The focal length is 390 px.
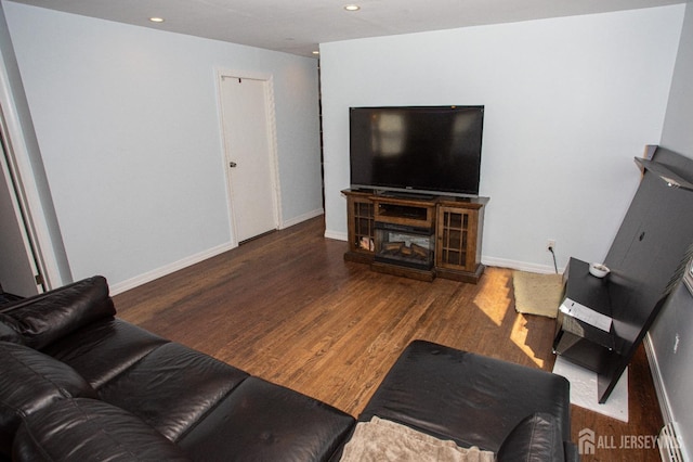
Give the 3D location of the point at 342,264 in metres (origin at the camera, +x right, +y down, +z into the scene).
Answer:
(-0.04, 0.36, 4.24)

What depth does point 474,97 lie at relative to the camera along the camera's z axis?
12.3 feet

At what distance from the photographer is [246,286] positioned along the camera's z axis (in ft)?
12.2

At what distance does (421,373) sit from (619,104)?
9.66ft

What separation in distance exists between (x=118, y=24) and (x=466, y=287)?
12.6 ft

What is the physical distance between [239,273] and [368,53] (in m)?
2.68

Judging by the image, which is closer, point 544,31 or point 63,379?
point 63,379

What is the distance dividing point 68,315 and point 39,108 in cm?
189

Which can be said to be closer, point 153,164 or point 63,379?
point 63,379

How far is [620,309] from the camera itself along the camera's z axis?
2301 mm

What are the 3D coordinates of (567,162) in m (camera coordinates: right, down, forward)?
(1.98, -0.62, 3.49)

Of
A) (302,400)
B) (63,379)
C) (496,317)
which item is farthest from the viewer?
(496,317)

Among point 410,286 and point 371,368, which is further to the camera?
point 410,286

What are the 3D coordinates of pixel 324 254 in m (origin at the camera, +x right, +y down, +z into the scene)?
(-0.26, 0.27, 4.53)

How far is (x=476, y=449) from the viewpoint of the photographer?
4.20 ft

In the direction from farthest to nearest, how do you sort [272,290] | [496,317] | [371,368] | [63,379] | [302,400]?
[272,290] → [496,317] → [371,368] → [302,400] → [63,379]

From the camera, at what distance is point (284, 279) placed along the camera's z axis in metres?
3.86

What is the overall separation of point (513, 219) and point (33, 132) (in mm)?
4193

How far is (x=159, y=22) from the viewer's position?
334cm

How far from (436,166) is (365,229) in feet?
3.35

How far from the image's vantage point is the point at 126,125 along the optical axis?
3508mm

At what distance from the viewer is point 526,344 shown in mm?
2686

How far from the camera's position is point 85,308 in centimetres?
206
